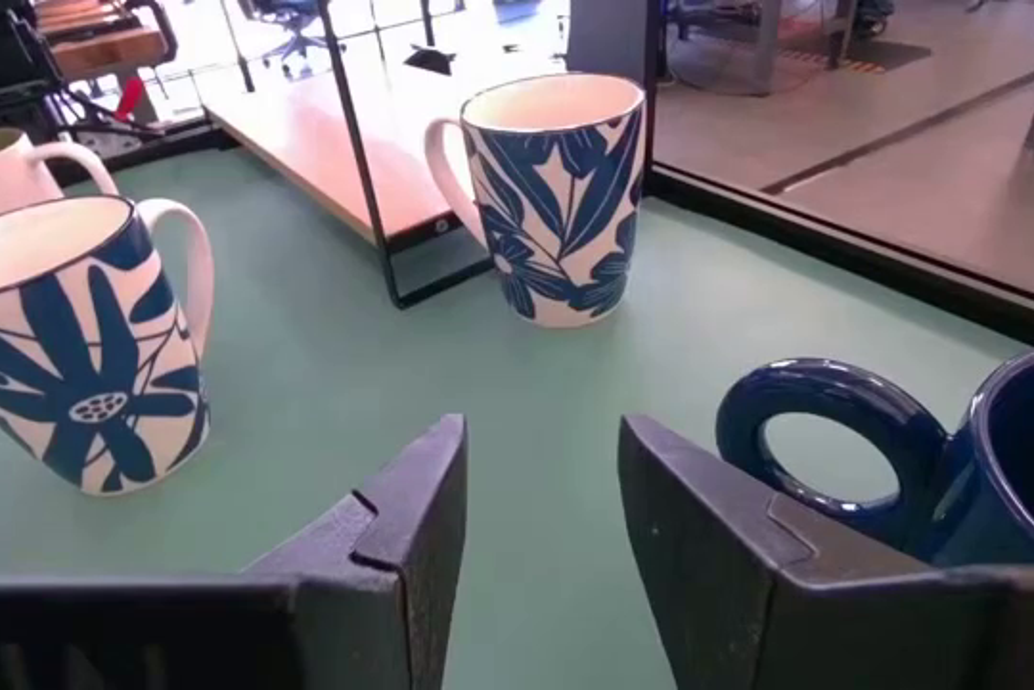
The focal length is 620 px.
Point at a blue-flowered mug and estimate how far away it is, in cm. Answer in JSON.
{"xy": [31, 298], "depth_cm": 20.3}
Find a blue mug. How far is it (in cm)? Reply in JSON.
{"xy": [1002, 499], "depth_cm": 11.3}
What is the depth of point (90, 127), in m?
0.61
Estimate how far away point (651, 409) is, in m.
0.28
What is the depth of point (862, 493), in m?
0.23
